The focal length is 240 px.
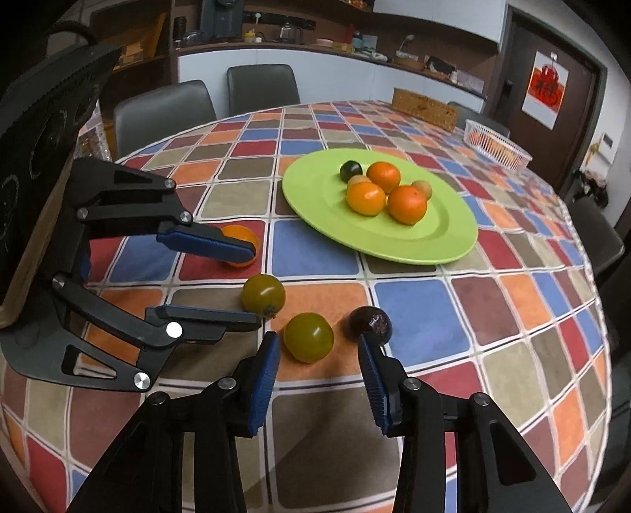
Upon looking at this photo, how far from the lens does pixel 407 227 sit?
0.740ft

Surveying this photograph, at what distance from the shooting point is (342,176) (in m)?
0.27

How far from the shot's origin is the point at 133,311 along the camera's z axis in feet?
0.46

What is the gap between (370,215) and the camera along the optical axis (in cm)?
22.3

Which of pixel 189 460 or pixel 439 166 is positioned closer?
pixel 189 460

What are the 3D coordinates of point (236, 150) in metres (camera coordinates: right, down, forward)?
(-0.130, -0.189, 0.328)

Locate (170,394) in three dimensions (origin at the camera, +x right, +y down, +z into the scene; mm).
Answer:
(-88, 72, 110)

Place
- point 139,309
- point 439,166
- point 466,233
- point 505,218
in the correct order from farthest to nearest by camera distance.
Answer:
1. point 439,166
2. point 505,218
3. point 466,233
4. point 139,309

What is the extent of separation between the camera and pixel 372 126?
19.48 inches

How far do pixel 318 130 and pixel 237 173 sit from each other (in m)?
0.23

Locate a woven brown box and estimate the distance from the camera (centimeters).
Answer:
(424, 109), 67.0 centimeters

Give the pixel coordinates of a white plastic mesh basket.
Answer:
(499, 144)

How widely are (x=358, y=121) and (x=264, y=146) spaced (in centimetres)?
30.6

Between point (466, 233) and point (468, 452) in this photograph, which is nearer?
point (468, 452)

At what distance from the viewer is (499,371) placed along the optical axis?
13.7cm

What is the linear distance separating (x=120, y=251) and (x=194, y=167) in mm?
169

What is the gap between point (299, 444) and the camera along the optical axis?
0.10 meters

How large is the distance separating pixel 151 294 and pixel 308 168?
8.29 inches

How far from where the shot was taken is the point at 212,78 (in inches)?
27.33
